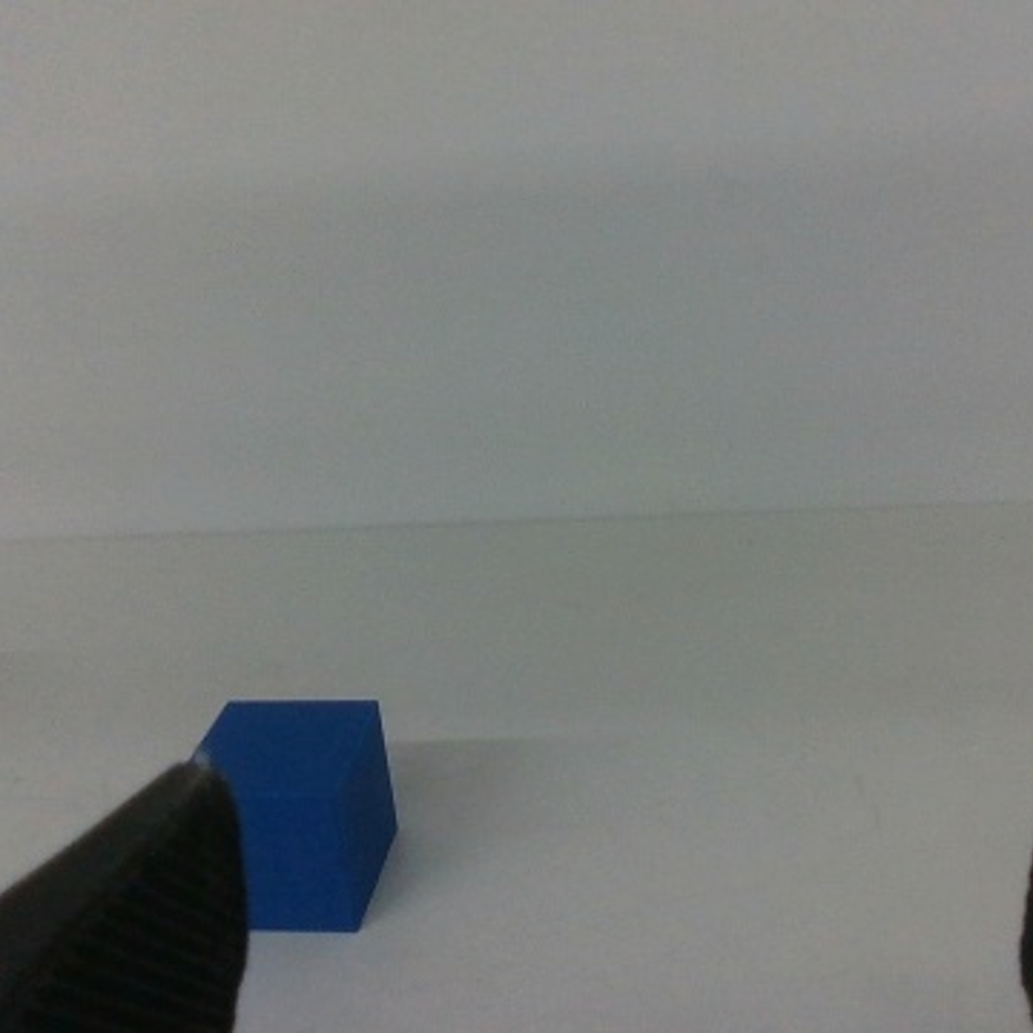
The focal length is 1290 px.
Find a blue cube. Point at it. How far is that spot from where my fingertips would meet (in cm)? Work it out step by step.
Where the fingertips would meet: pixel (629, 873), depth ≈ 11.9 cm
Blue cube: pixel (296, 813), depth ≈ 37.3 cm
Ahead = object depth − fingertip depth = 37.3 − 11.9 = 25.4 cm
Right of the fingertips ≈ -8.0 cm
Down from the fingertips ≈ 5.1 cm
Straight-line distance = √(ahead² + right² + down²) = √(25.4² + (-8.0)² + 5.1²) = 27.1 cm
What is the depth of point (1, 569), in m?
0.658
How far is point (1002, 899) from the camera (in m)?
0.384
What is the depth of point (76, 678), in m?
0.549
